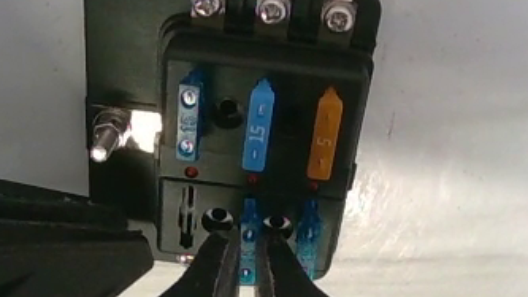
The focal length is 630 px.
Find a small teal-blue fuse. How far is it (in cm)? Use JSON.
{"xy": [262, 96], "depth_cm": 13.4}
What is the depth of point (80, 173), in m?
0.178
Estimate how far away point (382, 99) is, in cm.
16.1
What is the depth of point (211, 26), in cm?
14.4
